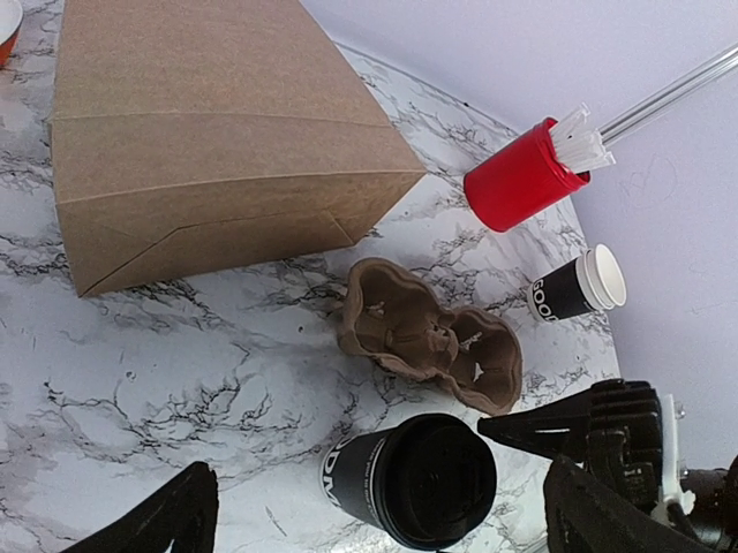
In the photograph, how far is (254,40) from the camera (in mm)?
254

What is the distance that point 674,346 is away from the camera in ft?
2.04

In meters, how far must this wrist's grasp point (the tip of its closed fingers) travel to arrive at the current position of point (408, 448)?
0.12

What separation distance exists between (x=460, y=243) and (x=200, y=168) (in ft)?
1.18

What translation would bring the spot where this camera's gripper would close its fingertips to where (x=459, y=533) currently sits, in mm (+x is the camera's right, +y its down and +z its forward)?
(49, 96, 103)

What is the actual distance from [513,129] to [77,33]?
80.0cm

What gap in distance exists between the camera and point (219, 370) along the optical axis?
27.2 cm

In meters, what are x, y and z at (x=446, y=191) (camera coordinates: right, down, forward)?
(0.095, -0.124, 0.511)

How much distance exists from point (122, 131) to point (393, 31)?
50.2 centimetres

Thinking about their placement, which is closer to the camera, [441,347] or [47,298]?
[47,298]

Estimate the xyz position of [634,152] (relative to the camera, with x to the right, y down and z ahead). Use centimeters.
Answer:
(59.1, -30.0, 72.2)

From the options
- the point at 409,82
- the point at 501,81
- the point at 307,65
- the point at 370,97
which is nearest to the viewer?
the point at 307,65

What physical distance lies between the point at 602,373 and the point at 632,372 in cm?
16.0

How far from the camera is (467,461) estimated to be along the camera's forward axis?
0.22 metres

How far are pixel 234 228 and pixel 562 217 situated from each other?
673 millimetres

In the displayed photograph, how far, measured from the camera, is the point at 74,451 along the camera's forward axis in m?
0.19

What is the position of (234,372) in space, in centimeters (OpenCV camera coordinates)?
(-10.7, 6.7, 27.7)

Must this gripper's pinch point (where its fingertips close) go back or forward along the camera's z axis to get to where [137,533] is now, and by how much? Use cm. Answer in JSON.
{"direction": "back", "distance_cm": 3.6}

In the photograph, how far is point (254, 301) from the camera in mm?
307

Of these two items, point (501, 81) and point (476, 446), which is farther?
point (501, 81)

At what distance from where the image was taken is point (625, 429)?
0.341 feet

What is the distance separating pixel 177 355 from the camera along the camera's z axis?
25.7 centimetres

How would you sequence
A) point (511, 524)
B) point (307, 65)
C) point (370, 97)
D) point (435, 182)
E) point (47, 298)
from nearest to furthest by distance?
point (47, 298) < point (307, 65) < point (370, 97) < point (511, 524) < point (435, 182)

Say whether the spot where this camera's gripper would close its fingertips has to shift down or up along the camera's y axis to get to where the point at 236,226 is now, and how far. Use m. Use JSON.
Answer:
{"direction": "up", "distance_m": 0.091}

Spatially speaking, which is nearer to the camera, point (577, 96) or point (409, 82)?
point (409, 82)

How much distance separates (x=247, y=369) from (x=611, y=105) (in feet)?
2.85

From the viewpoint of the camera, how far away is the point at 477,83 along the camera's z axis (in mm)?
639
